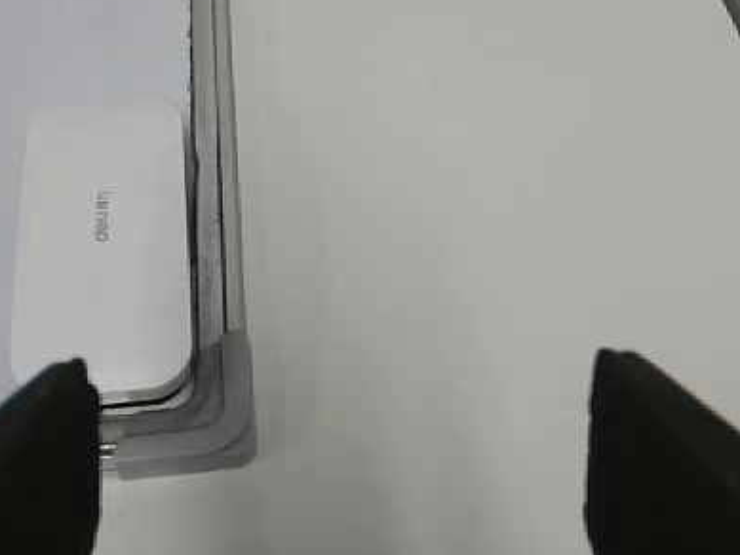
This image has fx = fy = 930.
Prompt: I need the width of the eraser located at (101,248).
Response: Roughly 6.0 centimeters.

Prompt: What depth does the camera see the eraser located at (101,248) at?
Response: The camera is 33.4 centimeters from the eraser located at (101,248).

